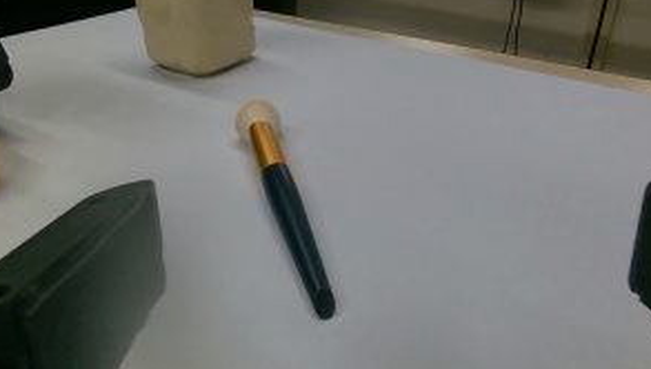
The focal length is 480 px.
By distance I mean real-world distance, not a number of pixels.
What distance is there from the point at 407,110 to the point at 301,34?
0.745 ft

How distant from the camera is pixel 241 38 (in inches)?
17.25

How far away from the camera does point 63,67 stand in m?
0.458

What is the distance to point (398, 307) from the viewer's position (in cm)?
19.8

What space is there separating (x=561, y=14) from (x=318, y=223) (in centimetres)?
139.5

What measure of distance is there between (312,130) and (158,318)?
17.3cm

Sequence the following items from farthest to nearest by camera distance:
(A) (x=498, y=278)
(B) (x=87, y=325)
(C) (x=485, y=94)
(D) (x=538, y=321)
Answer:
(C) (x=485, y=94), (A) (x=498, y=278), (D) (x=538, y=321), (B) (x=87, y=325)

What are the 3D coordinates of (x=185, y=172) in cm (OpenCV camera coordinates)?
(-8.2, -0.8, 29.2)

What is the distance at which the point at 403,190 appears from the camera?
0.269 meters

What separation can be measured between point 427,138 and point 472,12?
1332 millimetres

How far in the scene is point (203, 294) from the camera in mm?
209

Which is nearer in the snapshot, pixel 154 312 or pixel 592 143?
pixel 154 312

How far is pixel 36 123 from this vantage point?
0.356 metres

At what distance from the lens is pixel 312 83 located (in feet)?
1.343

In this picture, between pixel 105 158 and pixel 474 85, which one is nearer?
pixel 105 158

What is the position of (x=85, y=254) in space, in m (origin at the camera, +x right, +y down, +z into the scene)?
(-0.033, 0.010, 0.069)

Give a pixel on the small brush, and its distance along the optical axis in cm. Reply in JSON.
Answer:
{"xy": [287, 210], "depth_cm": 23.6}

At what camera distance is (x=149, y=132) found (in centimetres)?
33.8
